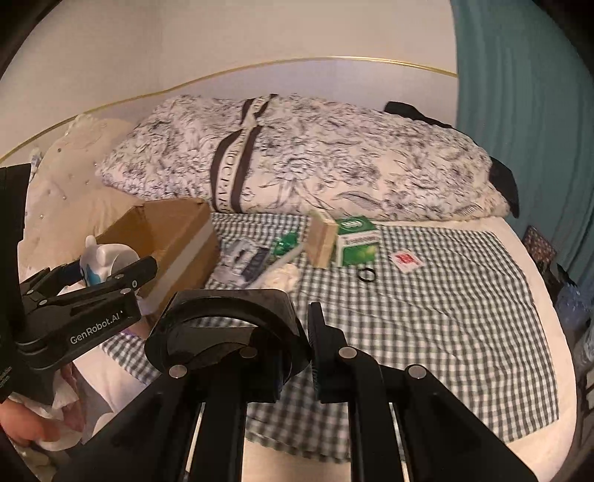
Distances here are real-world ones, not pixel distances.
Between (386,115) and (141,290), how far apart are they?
0.939 meters

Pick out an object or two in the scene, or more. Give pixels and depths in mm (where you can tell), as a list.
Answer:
- teal curtain (526,93)
- white tissue (281,276): 403 mm
- tan box (321,239): 442 mm
- green box (356,240): 443 mm
- green packet (284,243): 513 mm
- black ring (366,275)

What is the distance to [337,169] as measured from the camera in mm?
602

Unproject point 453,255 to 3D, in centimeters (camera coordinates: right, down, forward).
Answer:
(36.8, 1.4, 45.1)

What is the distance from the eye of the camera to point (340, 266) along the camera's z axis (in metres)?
0.469

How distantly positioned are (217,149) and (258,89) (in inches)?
33.54

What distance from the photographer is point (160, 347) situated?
0.294 feet

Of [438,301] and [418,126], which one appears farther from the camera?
[418,126]

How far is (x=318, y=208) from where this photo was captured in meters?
0.602

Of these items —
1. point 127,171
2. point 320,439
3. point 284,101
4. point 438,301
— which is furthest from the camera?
point 284,101

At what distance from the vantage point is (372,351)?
1.022ft

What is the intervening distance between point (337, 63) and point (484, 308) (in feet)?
4.331

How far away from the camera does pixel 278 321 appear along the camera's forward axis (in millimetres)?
92

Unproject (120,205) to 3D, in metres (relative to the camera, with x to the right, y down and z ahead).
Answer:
(-0.650, -0.163, 0.651)

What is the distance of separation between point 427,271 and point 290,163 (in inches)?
18.28

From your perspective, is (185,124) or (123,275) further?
(185,124)

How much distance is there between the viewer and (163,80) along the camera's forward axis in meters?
1.235

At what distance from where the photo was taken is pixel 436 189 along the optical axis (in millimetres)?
563
